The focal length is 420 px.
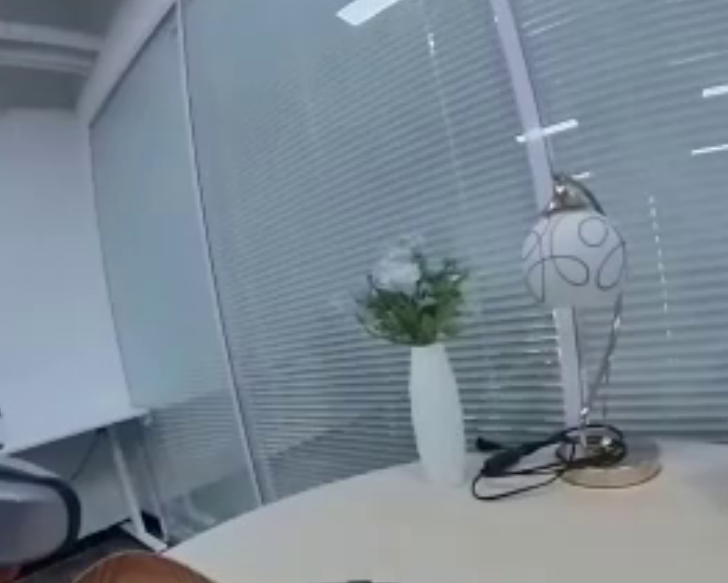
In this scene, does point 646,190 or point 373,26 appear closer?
point 646,190

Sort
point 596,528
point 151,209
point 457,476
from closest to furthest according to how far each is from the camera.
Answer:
point 596,528, point 457,476, point 151,209

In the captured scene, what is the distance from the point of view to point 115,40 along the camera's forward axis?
1.875 m

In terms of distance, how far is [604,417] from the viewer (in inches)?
26.12

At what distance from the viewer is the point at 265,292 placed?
1.247 m

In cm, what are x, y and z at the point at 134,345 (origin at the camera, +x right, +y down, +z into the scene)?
(-111.8, 23.0, 189.7)

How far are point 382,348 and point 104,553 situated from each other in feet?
6.585

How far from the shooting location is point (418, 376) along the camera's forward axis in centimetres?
57.4

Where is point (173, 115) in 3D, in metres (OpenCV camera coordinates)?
(-0.718, -0.694, 1.533)

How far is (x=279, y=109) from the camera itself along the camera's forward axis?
1.170m

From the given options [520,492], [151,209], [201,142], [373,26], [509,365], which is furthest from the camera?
[151,209]

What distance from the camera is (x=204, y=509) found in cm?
163.9

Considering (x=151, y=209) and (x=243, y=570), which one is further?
(x=151, y=209)

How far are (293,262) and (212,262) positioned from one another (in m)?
0.405

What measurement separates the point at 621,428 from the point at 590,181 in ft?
1.435

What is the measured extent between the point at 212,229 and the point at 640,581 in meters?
1.435

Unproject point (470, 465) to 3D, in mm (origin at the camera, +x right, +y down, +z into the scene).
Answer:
(172, 272, 612)

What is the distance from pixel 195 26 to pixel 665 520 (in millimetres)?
1883

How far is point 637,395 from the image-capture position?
628 mm

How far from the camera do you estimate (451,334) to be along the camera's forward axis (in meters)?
0.596

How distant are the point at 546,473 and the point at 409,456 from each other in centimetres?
48.0

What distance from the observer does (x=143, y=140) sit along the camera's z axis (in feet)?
5.617
